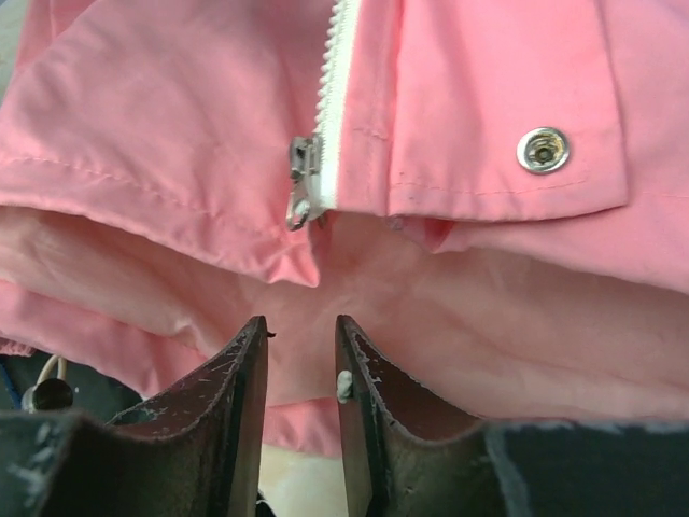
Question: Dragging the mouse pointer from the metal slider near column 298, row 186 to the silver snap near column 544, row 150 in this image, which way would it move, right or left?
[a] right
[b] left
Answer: [a] right

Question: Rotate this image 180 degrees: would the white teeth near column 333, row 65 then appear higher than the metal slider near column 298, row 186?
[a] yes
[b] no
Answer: [b] no

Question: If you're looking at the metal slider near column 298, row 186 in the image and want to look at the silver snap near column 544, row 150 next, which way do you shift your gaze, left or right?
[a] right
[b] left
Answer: [a] right

